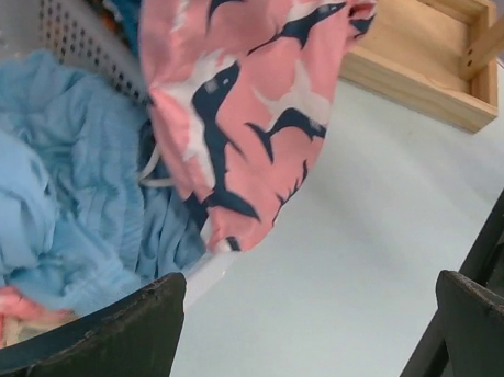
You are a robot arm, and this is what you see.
- In the approach direction, what's the distance between the fingertips and the light-blue garment @ (x=59, y=172)?
A) 19.4 cm
B) 11.7 cm
C) 32.0 cm
- A
- Should you shift left or right to be lined up with the light-blue garment @ (x=59, y=172)?
A) left
B) right
- A
- sideways move needed to align with the basket @ (x=59, y=30)?
A) right: 23.2 cm
B) left: 23.2 cm
- B
- How deep is the basket @ (x=59, y=30) relative to the fingertips, in the gripper's pointing direction?
A) 30.9 cm
B) 57.0 cm
C) 105.3 cm
- A
